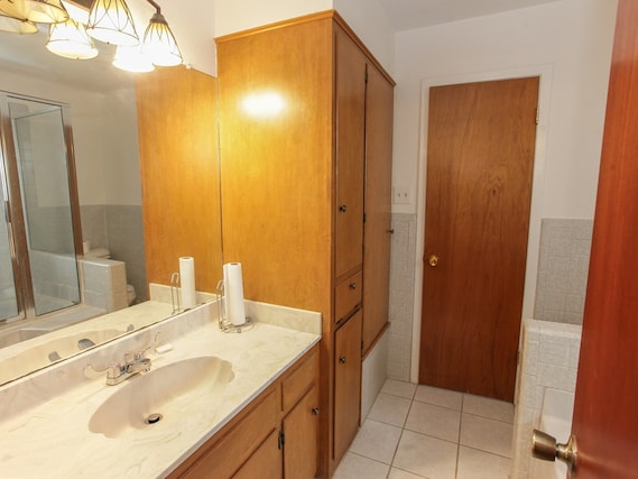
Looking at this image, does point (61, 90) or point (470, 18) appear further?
point (470, 18)

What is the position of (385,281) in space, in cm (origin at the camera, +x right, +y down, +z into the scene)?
(47, 29, 241)

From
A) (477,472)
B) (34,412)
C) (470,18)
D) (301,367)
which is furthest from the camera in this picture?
(470,18)

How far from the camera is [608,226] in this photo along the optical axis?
20.6 inches

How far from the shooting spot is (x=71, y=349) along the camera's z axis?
3.79 ft

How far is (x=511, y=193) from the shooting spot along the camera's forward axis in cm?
215

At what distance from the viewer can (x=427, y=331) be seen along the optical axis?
2476 millimetres

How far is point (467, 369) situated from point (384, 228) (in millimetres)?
1170

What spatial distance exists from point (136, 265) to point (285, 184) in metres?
0.72

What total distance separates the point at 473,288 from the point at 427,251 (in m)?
0.39

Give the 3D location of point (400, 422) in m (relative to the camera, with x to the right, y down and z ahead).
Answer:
(0.52, 1.15, 2.14)

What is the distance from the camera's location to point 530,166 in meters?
2.09

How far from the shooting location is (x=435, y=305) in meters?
2.43

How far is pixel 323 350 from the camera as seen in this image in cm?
160

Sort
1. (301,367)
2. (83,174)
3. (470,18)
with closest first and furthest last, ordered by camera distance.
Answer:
(83,174) → (301,367) → (470,18)

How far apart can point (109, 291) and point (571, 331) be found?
6.10 feet

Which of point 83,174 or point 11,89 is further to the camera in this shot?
point 83,174

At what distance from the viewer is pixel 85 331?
1.21 m

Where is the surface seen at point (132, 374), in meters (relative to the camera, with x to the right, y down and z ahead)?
(-0.65, 0.47, 1.20)

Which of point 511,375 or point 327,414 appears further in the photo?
point 511,375

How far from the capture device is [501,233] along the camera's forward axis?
220 cm

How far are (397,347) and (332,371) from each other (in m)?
1.10

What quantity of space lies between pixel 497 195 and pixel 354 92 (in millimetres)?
1184
